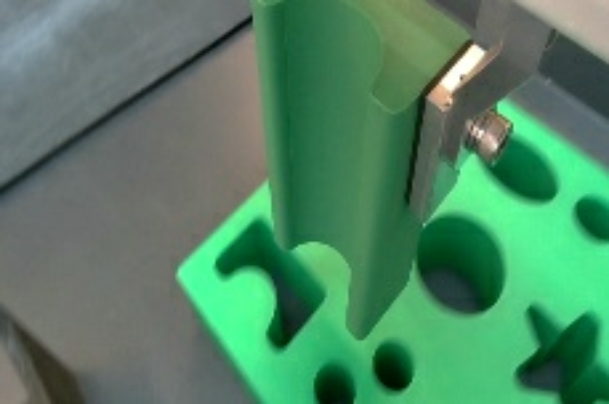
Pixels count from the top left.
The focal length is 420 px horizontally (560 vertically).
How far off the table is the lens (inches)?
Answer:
About 10.3 in.
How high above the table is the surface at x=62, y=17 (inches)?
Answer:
About 2.2 in.
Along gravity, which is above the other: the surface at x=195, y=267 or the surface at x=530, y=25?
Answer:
The surface at x=530, y=25.
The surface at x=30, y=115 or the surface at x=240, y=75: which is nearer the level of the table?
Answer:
The surface at x=240, y=75.
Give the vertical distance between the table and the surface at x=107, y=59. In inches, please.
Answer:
About 1.1 in.
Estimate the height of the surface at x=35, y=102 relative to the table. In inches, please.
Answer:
About 1.1 in.
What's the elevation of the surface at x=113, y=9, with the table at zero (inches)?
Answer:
About 1.8 in.
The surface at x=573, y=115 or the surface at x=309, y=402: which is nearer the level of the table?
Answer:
The surface at x=573, y=115.
